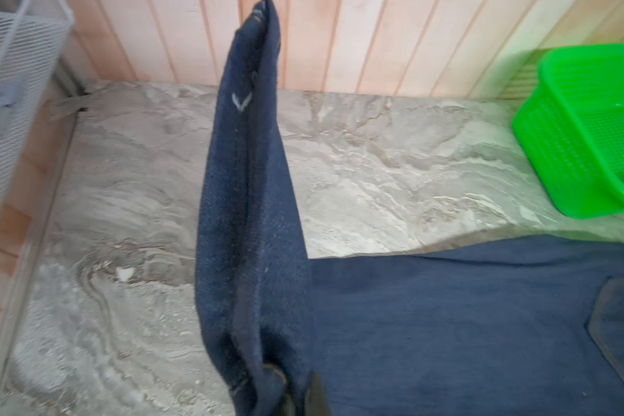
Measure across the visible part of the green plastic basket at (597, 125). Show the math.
Actual span ≈ 25.1 cm
Edges: (596, 45), (601, 215)
Span in pixels = √((601 - 596)² + (215 - 45)²) = 170 px
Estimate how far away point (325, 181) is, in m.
0.399
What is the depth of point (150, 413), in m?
0.284
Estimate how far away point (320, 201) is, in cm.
38.7
